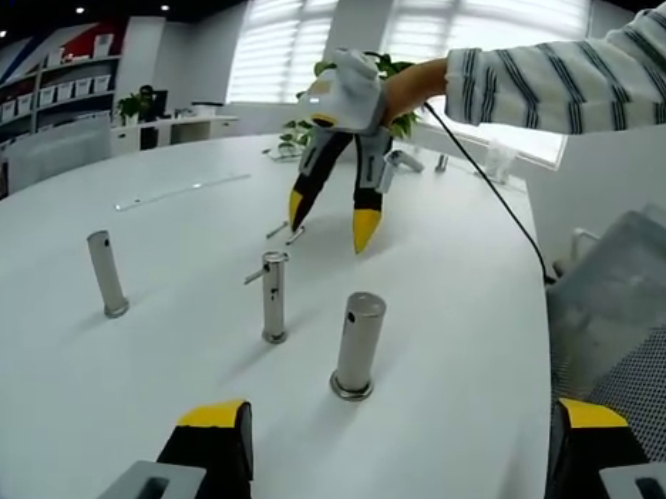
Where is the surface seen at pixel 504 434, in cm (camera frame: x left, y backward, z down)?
(-10.0, -13.6, 11.3)

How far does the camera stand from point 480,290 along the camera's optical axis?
293 millimetres

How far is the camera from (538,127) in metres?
0.250

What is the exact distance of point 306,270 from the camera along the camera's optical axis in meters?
0.291

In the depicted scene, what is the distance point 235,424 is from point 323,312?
15.6cm

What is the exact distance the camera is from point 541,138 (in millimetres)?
1771

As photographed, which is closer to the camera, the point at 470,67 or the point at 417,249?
the point at 470,67

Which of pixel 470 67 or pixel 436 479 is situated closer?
pixel 436 479

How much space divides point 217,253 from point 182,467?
0.849 ft

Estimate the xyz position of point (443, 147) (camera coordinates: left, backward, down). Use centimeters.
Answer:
(-84.5, -219.7, -83.8)

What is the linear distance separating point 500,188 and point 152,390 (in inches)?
46.32

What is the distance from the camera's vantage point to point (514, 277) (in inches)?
13.02

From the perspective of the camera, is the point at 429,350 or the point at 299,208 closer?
the point at 429,350

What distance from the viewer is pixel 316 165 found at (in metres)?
0.329

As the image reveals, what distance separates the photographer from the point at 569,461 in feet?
0.161

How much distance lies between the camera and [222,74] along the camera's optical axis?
365.1 cm

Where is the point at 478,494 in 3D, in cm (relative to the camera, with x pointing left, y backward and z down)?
(-6.7, -10.2, 12.5)

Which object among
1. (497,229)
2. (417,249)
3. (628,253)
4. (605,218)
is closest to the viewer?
(628,253)

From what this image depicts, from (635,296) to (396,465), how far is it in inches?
10.89

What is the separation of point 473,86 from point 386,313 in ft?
0.804

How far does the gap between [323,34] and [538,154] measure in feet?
8.071

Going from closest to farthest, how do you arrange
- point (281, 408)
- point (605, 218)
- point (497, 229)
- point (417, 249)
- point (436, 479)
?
point (436, 479), point (281, 408), point (417, 249), point (497, 229), point (605, 218)

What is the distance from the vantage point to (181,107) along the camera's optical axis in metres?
4.385
